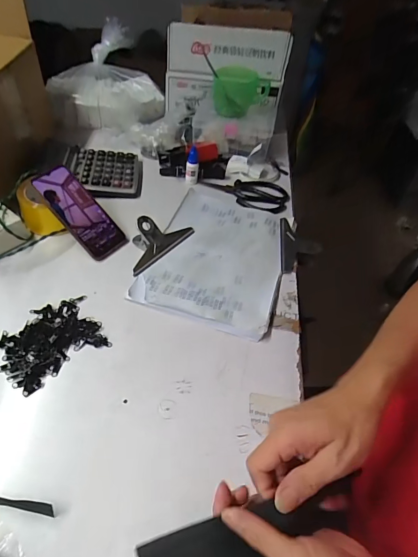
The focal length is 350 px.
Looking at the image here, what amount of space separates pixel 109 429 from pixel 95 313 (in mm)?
179

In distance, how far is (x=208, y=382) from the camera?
0.432 metres

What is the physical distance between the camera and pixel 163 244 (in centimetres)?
59.0

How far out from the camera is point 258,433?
387 mm

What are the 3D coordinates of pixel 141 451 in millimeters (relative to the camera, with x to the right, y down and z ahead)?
(-74, 192, 356)

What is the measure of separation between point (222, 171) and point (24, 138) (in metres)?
0.427

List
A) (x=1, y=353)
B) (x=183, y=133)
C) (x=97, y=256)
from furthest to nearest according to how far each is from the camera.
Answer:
(x=183, y=133), (x=97, y=256), (x=1, y=353)

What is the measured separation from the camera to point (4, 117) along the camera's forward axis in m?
0.695

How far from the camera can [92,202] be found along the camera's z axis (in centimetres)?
60.7

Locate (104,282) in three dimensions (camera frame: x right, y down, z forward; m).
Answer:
(-0.166, 0.009, 0.544)

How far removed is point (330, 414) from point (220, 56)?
33.12 inches

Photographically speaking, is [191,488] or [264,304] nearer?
[191,488]

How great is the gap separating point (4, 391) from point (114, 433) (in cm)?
15.0

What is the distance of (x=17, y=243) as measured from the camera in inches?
22.18

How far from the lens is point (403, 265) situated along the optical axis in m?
1.738

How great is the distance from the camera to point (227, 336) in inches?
18.96

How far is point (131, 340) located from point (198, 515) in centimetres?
23.0

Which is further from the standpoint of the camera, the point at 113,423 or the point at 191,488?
the point at 113,423

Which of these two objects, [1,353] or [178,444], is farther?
[1,353]

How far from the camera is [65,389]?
403 millimetres

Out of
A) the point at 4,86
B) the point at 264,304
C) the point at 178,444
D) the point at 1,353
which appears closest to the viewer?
the point at 178,444

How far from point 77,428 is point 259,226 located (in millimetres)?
469

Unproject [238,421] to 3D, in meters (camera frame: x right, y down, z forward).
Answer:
(0.034, 0.170, 0.396)
